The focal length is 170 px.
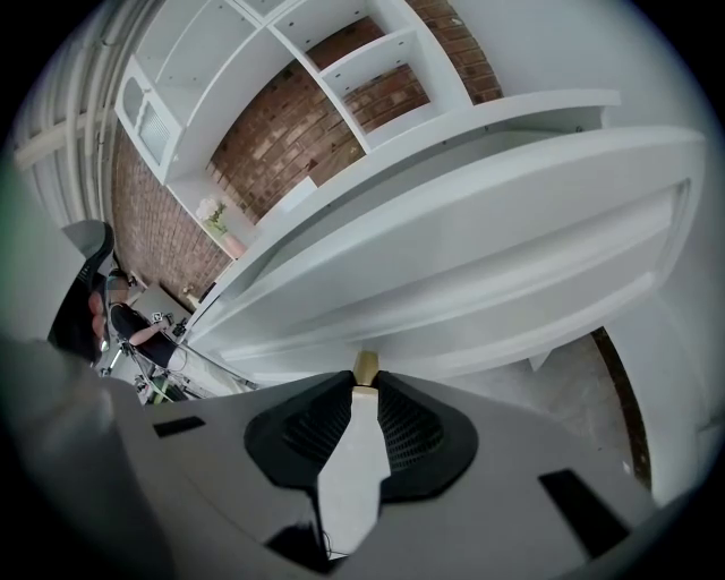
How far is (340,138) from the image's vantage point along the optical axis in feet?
1.854

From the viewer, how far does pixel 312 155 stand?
0.620m

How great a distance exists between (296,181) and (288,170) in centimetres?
6.6

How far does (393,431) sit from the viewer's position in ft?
0.274

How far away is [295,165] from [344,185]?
2.539 ft

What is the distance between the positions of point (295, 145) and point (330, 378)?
0.886 metres

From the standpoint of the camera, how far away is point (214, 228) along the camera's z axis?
0.553 meters

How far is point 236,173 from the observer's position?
26.36 inches

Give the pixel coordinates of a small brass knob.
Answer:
(364, 365)

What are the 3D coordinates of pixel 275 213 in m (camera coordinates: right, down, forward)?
(-0.430, -0.362, 0.738)

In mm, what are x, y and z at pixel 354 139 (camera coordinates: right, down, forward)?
(-29, -415, 389)

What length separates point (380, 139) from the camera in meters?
0.491

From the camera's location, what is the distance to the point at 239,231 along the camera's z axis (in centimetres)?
67.2

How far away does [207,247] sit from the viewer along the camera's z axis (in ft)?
3.359

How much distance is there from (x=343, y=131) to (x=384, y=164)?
704 mm
